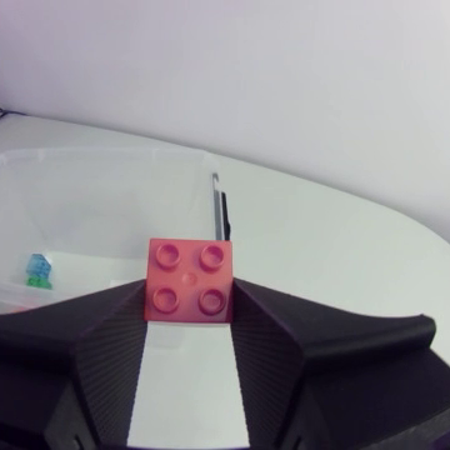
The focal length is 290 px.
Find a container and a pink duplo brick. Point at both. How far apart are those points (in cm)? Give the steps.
Container: pixel (71, 205), depth: about 36.3 cm
Pink duplo brick: pixel (188, 280), depth: about 9.6 cm
Difference across the image: about 16.5 cm
Depth difference = 36.3 - 9.6 = 26.7 cm
Total distance = sqrt(difference across the image^2 + depth difference^2) = sqrt(16.5^2 + 26.7^2) = 31.4 cm
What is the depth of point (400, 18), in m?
0.285
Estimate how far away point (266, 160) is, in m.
0.590
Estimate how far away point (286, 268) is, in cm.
41.3
